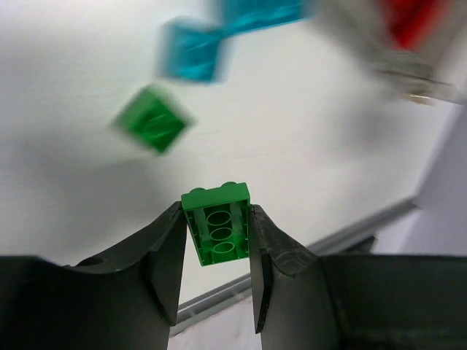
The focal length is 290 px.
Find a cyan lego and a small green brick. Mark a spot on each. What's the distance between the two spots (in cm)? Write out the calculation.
Cyan lego: at (195, 44), depth ≈ 16.6 cm
Small green brick: at (155, 122), depth ≈ 17.1 cm
Offset across the image ≈ 5.1 cm
Depth offset = 17.1 - 16.6 = 0.5 cm
Distance = √(offset across the image² + depth offset²) = √(5.1² + 0.5²) = 5.1 cm
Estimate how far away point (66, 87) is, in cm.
15.4
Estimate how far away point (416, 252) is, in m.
0.69
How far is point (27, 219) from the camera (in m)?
0.18
